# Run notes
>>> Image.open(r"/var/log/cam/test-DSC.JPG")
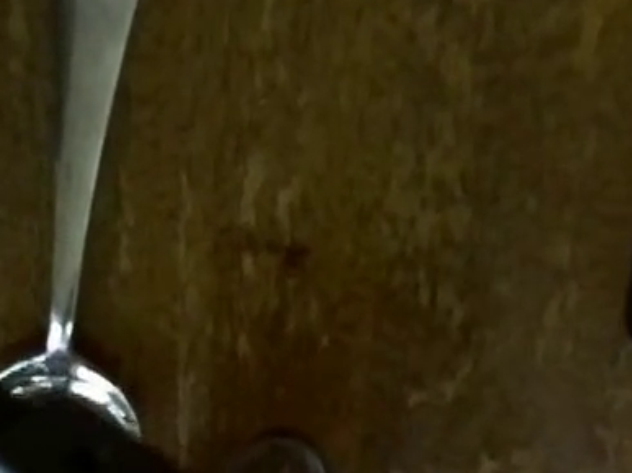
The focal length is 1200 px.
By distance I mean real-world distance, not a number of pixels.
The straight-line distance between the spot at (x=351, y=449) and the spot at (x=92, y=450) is 21.4cm.
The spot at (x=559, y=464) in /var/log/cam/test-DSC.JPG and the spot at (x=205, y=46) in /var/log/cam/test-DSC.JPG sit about 14.1cm from each other.
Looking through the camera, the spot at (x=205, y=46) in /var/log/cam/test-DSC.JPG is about 23.1cm away.
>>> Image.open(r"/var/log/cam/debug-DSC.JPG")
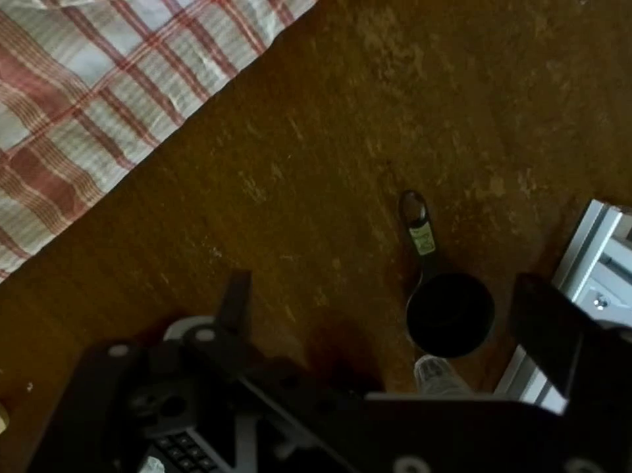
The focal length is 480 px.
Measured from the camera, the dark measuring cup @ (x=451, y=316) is 48.6cm away.
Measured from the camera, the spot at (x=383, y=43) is 37.9cm away.
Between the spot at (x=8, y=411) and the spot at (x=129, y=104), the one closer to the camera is the spot at (x=129, y=104).
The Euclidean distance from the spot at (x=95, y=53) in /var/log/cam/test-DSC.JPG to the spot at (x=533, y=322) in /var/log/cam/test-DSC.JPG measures 11.5cm.
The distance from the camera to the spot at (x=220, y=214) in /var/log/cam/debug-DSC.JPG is 42.0cm.
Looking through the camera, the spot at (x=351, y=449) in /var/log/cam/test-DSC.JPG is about 30.3cm away.
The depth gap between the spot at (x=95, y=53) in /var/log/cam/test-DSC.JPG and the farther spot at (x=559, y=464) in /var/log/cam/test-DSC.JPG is 7.8cm.
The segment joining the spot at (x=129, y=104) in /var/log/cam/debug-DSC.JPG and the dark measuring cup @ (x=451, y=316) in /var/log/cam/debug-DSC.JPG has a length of 35.4cm.
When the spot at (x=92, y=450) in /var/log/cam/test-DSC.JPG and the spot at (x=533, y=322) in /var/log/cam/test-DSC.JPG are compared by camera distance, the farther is the spot at (x=533, y=322) in /var/log/cam/test-DSC.JPG.
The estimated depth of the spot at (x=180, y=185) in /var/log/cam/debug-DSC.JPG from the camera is 40.5cm.
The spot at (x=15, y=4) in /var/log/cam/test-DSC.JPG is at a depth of 22.2cm.
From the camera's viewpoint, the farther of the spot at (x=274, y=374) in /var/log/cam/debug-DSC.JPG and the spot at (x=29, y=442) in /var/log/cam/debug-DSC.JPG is the spot at (x=29, y=442) in /var/log/cam/debug-DSC.JPG.
